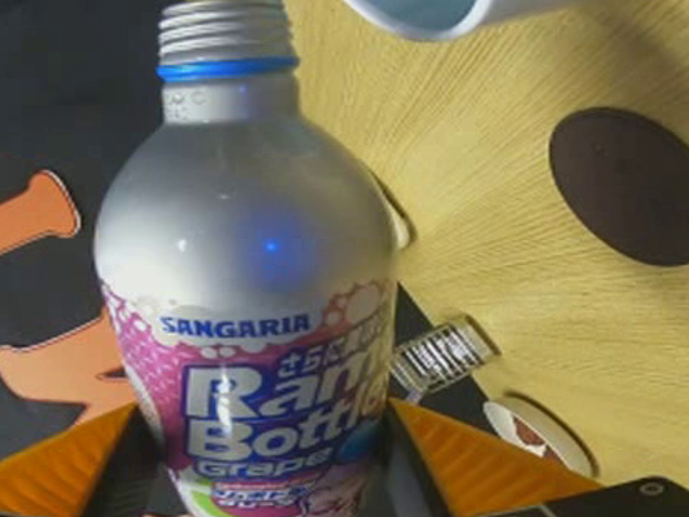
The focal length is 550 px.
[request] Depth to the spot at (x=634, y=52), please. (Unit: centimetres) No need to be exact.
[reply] Around 13cm
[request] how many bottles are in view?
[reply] There is one bottle.
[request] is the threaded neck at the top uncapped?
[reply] Yes, no cap on it.
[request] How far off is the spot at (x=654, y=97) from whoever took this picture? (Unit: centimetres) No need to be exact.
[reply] Around 14cm
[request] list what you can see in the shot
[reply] A silver Sangaria grape bottle between orange gripper fingers, part of a white cup-like item, a dark round patch, orange shapes on black, a small striped item and a small pale oval item.
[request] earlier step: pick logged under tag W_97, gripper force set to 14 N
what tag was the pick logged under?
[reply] W_97
